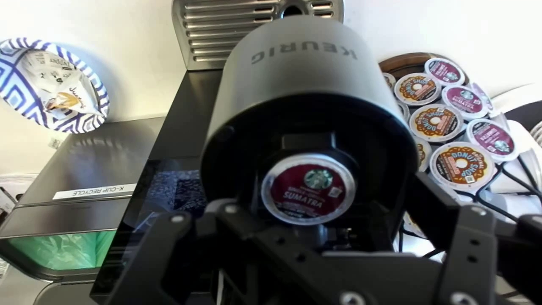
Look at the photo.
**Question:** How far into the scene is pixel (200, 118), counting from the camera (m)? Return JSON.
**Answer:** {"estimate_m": 0.330}

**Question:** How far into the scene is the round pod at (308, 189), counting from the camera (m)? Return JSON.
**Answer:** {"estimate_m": 0.165}

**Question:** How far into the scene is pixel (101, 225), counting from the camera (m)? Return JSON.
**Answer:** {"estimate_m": 0.359}

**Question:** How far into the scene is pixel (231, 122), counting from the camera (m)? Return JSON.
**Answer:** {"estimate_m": 0.144}

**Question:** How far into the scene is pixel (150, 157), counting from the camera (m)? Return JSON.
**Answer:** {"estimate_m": 0.290}

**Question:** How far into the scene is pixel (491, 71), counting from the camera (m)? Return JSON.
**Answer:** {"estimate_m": 0.447}

